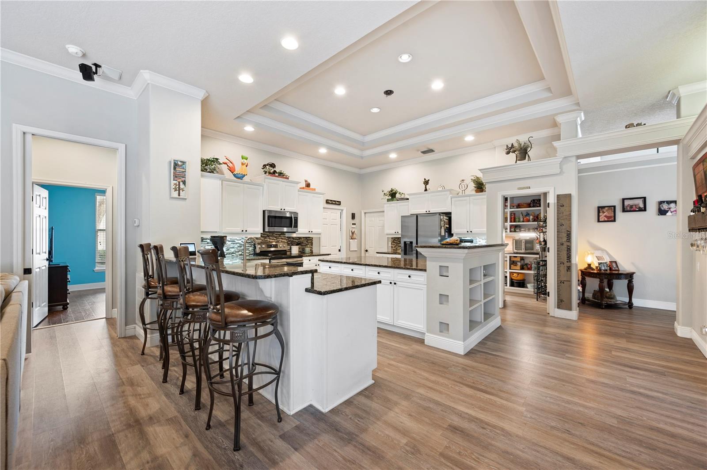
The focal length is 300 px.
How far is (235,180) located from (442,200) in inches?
162

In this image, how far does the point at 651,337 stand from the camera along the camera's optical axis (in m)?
3.72

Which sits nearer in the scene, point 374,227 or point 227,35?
point 227,35

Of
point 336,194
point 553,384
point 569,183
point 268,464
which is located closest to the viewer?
point 268,464

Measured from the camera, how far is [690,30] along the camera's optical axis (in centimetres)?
268

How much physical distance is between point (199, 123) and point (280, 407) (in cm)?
347

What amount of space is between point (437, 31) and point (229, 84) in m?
2.49

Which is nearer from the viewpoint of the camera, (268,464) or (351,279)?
(268,464)

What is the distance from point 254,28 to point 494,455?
3.71 m

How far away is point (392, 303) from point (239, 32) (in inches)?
132

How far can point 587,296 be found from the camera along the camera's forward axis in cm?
575

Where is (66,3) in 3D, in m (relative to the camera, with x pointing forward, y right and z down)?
(2.44, -2.34, -1.89)

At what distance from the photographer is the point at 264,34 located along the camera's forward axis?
2814 millimetres

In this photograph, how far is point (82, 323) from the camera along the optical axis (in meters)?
4.23

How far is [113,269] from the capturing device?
4672mm

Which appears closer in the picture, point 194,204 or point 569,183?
point 194,204

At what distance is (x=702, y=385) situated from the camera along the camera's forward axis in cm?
251

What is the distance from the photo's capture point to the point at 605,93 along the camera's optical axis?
152 inches

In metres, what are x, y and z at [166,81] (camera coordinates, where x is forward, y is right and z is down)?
(3.52, -2.19, -1.80)

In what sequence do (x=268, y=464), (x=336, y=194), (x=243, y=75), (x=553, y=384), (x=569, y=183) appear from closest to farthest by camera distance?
(x=268, y=464)
(x=553, y=384)
(x=243, y=75)
(x=569, y=183)
(x=336, y=194)

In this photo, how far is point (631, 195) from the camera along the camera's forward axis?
215 inches

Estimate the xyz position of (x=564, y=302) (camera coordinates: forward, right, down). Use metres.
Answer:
(4.65, 3.27, 1.05)

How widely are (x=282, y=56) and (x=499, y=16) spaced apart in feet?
7.30
